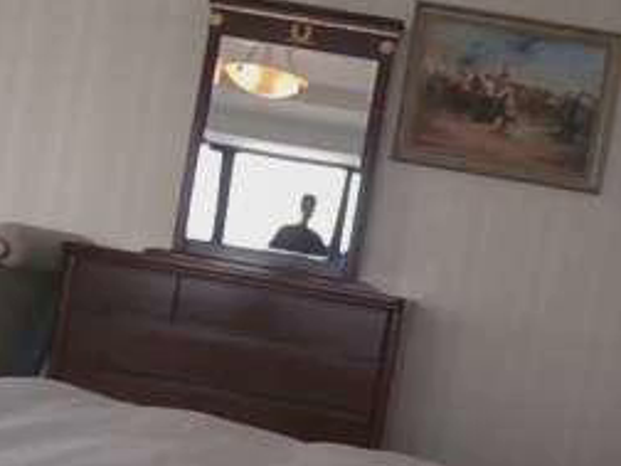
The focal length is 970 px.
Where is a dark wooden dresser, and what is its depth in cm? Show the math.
Location: (287, 353)
Endpoints: (59, 315), (392, 371)
Size in the image = sqrt((392 - 59)**2 + (371 - 315)**2) = 338 px
Real size ~ 113.7 cm
Depth = focal length * real size / size in the image = 970 * 113.7 / 338 = 326.3 cm
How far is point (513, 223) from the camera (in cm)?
369.2
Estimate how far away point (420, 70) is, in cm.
365.9
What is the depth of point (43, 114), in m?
3.70
